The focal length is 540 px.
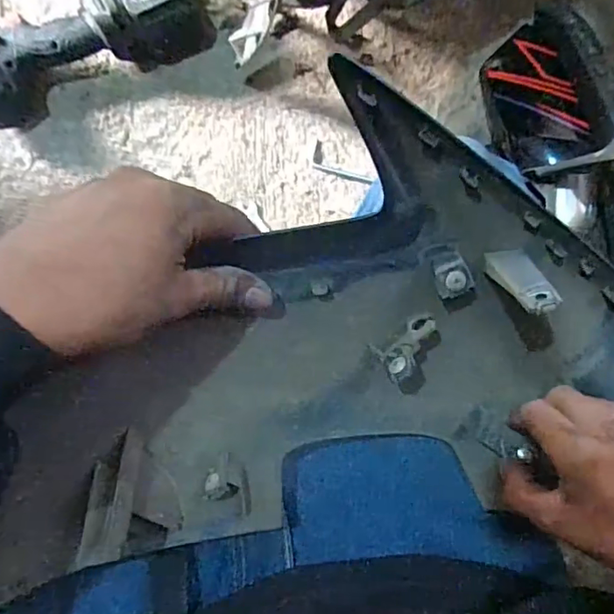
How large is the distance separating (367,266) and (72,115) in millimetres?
516

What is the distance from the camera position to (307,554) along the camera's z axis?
0.32 m

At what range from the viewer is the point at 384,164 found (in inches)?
10.62

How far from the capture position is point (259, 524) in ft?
1.02

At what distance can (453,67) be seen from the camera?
686 millimetres

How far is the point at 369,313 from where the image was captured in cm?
32.3

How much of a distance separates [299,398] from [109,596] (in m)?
0.17

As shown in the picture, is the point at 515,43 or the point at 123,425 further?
the point at 515,43

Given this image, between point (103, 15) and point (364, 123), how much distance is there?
480mm

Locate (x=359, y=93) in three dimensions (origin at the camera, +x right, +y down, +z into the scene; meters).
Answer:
(0.024, -0.088, 0.243)

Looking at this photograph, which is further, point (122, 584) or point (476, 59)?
point (476, 59)

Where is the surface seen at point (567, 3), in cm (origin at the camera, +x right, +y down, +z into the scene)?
(29.1, -32.9, 61.6)

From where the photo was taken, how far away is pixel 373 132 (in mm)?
258

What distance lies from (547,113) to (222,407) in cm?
47.8

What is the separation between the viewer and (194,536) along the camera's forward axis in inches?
12.12

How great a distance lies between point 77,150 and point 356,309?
0.50m

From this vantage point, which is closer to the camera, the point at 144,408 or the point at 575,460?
the point at 575,460

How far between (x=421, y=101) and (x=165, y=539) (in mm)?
577

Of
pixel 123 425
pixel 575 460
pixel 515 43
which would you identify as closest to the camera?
pixel 575 460

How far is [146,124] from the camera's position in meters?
0.69

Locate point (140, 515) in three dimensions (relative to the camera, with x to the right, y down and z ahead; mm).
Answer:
(-91, 118, 301)

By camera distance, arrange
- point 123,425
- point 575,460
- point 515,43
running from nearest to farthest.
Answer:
point 575,460 < point 123,425 < point 515,43

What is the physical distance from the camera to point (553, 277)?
300 millimetres
